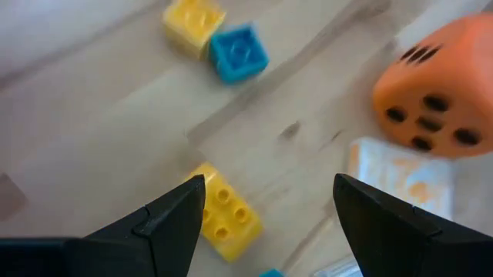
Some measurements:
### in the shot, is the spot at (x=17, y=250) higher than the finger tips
no

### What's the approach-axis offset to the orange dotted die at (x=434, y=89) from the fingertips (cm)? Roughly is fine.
7 centimeters

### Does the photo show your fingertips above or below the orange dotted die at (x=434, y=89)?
below

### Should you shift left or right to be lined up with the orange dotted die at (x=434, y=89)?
right

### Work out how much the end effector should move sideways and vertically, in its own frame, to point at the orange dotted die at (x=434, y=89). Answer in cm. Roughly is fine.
right 11 centimeters and up 3 centimeters

